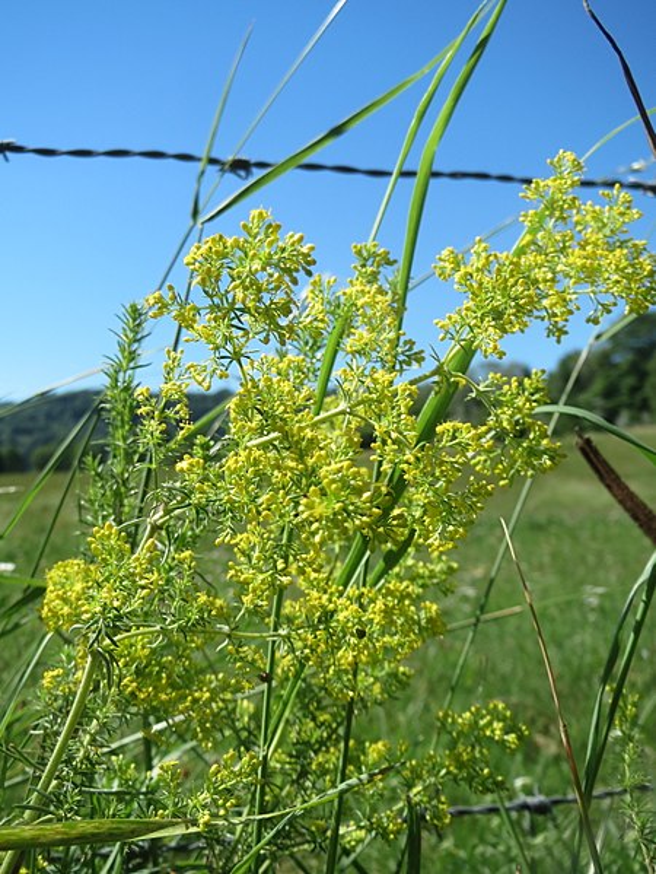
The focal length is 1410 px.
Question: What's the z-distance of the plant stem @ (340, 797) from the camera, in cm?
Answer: 56.7cm

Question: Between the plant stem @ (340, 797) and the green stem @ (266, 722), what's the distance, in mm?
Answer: 42mm

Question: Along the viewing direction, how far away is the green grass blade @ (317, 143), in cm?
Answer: 63.7cm

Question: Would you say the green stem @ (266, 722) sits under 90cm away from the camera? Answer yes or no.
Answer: Yes

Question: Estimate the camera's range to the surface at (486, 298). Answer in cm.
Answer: 54.0cm

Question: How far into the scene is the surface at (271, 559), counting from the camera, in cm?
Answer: 52.6cm

